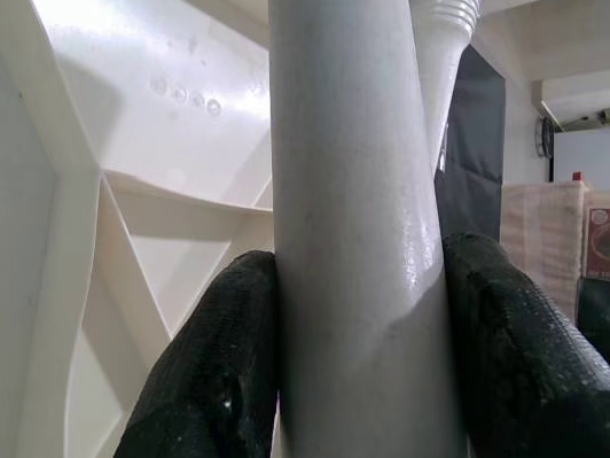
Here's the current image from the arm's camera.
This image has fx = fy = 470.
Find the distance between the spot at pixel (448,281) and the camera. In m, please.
About 0.086 m

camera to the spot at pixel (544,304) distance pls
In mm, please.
About 66 mm

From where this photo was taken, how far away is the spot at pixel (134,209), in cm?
About 20.0 cm

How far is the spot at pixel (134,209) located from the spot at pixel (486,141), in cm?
About 51.3 cm

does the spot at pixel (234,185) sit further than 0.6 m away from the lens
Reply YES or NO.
NO

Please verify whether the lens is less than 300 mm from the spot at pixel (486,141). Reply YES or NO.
NO

